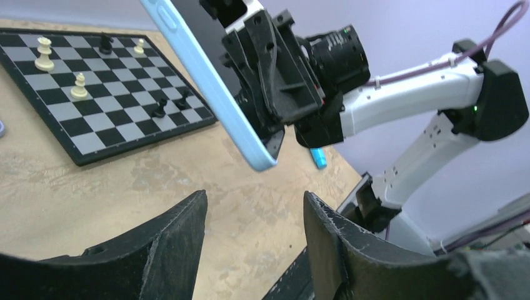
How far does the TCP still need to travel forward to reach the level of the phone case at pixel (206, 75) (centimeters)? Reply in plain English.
Close to 2.8 centimeters.
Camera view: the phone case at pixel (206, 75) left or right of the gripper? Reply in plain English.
I'd say left.
